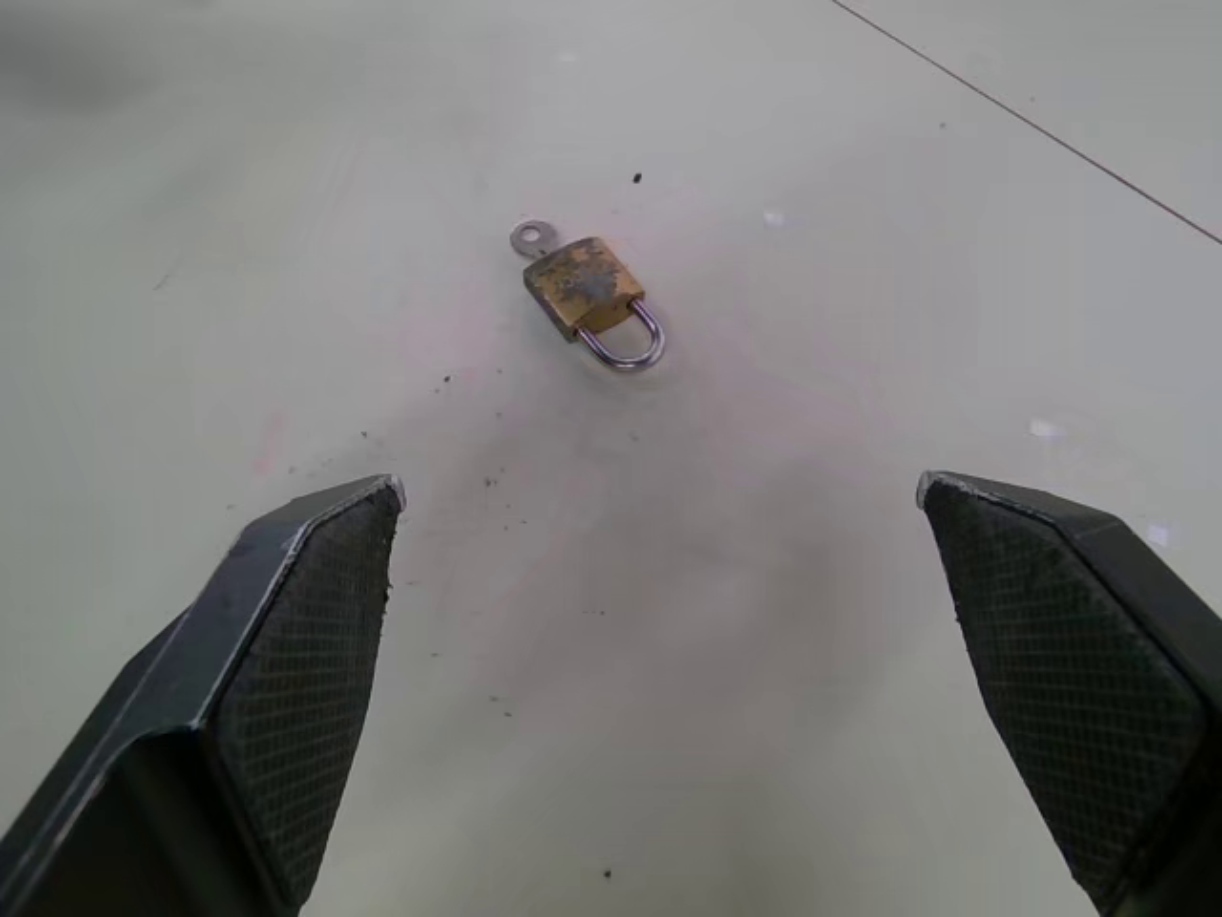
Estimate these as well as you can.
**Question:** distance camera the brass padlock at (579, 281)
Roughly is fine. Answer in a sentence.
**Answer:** Seen from the camera, the brass padlock at (579, 281) lies at a depth of 0.19 metres.

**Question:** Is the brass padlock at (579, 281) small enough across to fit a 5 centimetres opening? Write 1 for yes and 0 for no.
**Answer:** 1

